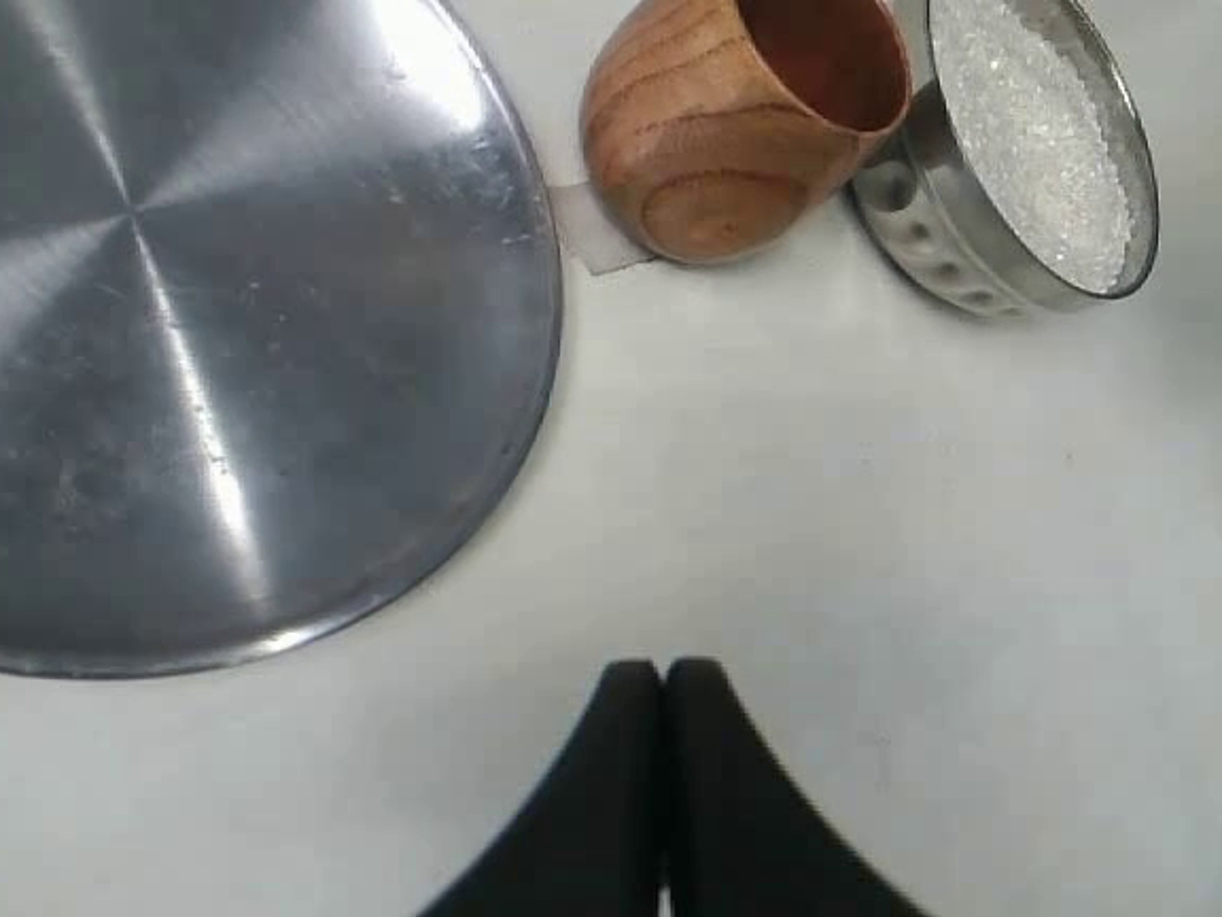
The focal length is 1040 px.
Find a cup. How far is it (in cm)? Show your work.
Position in the image: (730, 111)
Endpoints: (582, 131), (892, 131)
Apparent size = 892 - 582 = 310 px
Physical size ≈ 8.6 cm
Distance from the camera = focal length * physical size / apparent size = 1040 * 8.6 / 310 = 28.9 cm
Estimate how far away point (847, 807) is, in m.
0.312
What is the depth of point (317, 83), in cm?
25.8
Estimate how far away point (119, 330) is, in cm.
21.8
